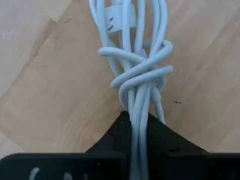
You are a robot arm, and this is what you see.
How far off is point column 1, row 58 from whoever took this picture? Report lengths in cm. 11.9 cm
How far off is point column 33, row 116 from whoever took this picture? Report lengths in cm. 12.0 cm
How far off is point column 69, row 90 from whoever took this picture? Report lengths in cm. 11.7 cm
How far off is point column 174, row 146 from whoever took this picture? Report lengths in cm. 6.2 cm
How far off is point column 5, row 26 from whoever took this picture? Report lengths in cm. 11.7 cm
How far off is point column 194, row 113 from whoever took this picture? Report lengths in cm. 11.3 cm
